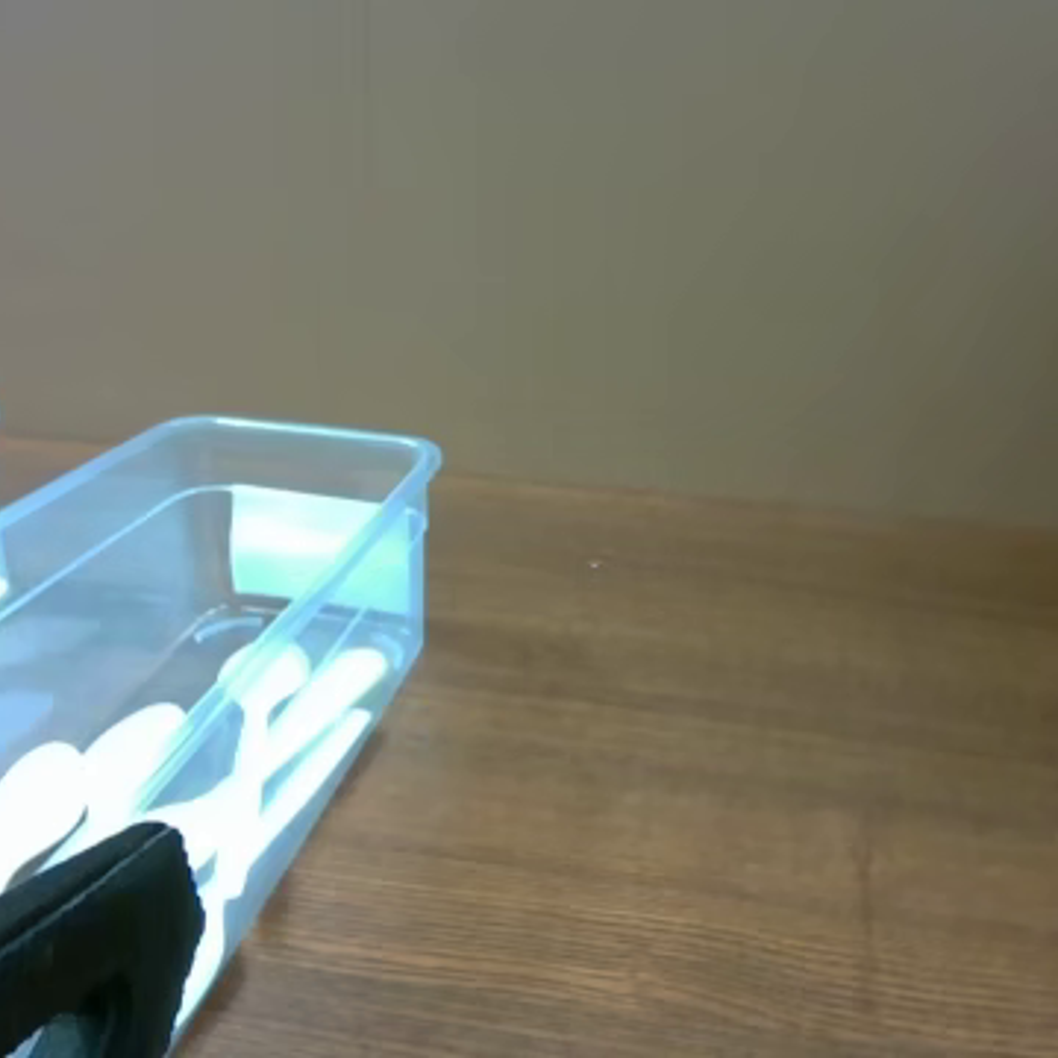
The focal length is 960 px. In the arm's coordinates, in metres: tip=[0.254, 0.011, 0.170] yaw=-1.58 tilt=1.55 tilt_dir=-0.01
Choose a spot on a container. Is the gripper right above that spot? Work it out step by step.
Container: at (198, 574)
Spot straight below the gripper: below the image
Offset right in the image: about -0.211 m
Offset up in the image: about 0.326 m
Image right, in the arm's axes = (cos(yaw), sin(yaw)) = (cos(-1.58), sin(-1.58)) = (-0.009, -1.000)
Image up, in the arm's axes = (-sin(yaw), cos(yaw)) = (1.000, -0.009)
Move = offset right * image right + offset up * image up = -0.211 * (-0.009, -1.000) + 0.326 * (1.000, -0.009) = (0.328, 0.208) m
Goal = tip + move = (0.254, 0.011) + (0.328, 0.208) = (0.582, 0.219) m
Length of the move = sqrt(0.328^2 + 0.208^2) = 0.388 m
Lined up (within 0.02 m)? 0.388 >= 0.02, so no
